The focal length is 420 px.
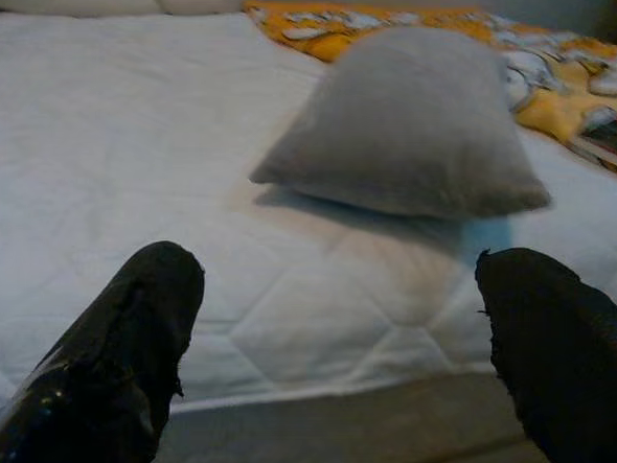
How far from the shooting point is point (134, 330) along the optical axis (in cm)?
6.9

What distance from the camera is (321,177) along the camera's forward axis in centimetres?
40.9

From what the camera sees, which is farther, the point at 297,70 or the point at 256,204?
the point at 297,70

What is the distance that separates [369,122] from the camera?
0.398 meters

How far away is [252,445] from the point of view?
1.347 feet

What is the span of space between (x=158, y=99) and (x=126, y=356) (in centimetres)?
69.8

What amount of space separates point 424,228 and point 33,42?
3.019ft

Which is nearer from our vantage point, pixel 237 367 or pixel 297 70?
pixel 237 367

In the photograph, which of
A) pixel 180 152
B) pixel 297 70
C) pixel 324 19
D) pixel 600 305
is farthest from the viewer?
pixel 324 19

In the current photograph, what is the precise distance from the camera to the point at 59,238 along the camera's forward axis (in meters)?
0.398

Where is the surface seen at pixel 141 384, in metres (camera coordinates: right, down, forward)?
(-0.026, 0.024, 0.068)

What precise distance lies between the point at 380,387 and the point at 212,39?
898 mm

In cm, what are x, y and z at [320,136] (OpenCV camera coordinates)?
(1.1, -9.0, 40.8)

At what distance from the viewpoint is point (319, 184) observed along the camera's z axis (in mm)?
414

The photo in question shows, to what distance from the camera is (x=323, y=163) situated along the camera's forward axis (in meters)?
0.404

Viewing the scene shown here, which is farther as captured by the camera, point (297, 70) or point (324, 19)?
point (324, 19)

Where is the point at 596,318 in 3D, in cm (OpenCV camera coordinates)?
(4.6, 1.4, 6.9)

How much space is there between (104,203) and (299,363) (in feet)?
0.861

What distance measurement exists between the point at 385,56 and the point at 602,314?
1.473 feet

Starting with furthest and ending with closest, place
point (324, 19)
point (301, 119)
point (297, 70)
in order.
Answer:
point (324, 19) > point (297, 70) > point (301, 119)

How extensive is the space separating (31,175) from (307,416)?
0.398 metres

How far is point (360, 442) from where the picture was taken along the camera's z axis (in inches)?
18.48

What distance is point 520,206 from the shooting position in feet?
1.206
